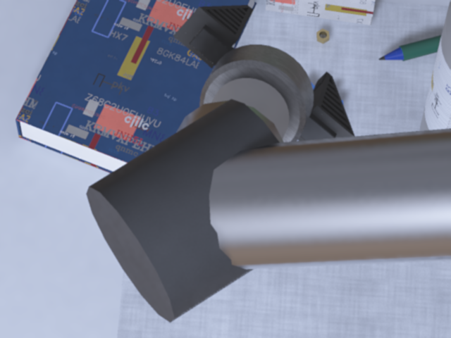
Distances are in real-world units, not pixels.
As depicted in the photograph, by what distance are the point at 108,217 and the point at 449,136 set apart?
196mm

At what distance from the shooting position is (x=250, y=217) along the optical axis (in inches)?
40.77

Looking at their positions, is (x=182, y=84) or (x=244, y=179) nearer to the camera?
(x=244, y=179)

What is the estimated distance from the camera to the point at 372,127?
153.2 centimetres

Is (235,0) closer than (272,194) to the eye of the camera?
No

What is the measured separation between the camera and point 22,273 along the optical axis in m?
1.480

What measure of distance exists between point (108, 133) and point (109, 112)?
0.69 inches

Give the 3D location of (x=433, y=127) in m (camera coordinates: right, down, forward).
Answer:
(0.153, -0.031, 1.476)

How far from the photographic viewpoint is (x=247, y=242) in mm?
1043

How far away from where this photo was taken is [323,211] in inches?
39.83

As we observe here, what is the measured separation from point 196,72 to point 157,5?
65 mm

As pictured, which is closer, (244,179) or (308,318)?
(244,179)

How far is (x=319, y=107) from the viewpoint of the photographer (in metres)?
1.226

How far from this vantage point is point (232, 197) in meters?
1.042

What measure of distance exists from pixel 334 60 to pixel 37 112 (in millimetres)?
236

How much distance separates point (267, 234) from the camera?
1.034m

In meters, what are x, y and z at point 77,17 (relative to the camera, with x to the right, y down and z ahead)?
(-0.113, -0.115, 1.530)
